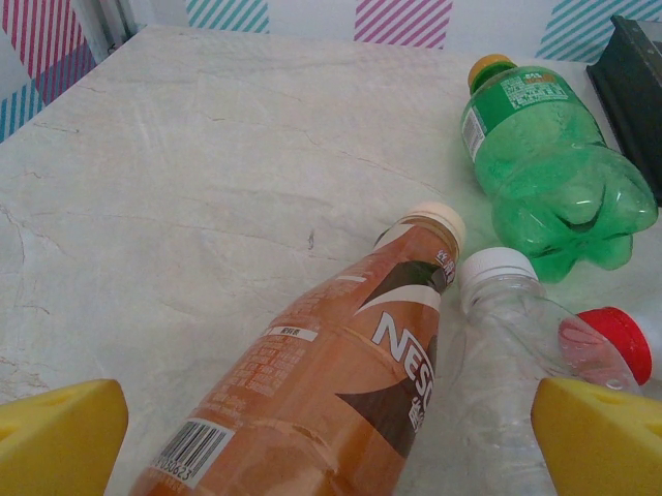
Prompt: If things can only be pushed leftward in the camera's view, which of the amber-brown bottle at (341, 383) or the green bottle at (543, 155) should be pushed to widen the gap between them?
Response: the amber-brown bottle

Prompt: If the amber-brown bottle at (341, 383) gets picked up only if it is not farther from the camera than the green bottle at (543, 155), does the amber-brown bottle at (341, 383) get picked up?
Response: yes

Prompt: To set a cup at the far left of the pair in the image, next to which object should it go, the green bottle at (543, 155) or the amber-brown bottle at (341, 383)?
Response: the amber-brown bottle

Prompt: If a photographer sorted just the green bottle at (543, 155) and the amber-brown bottle at (341, 383) into near and far layers, would the green bottle at (543, 155) go in the background or the foreground?
Response: the background

Prompt: Pulling a blind down over this picture from the top, which disappears first: the amber-brown bottle at (341, 383) or the green bottle at (543, 155)?
Response: the green bottle

